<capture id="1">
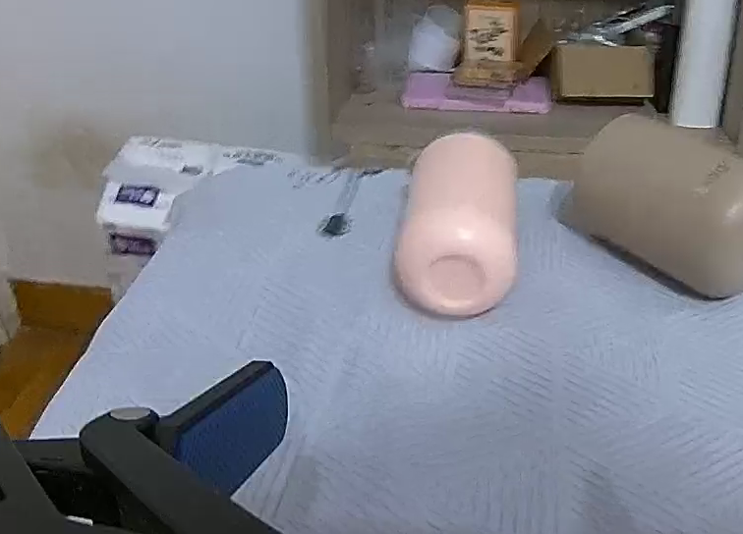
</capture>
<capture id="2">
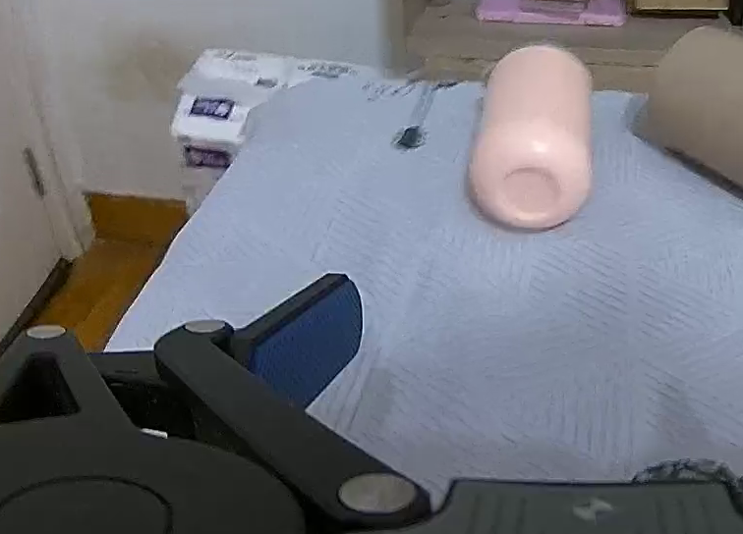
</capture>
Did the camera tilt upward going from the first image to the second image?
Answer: no
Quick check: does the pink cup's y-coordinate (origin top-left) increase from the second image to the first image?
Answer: yes
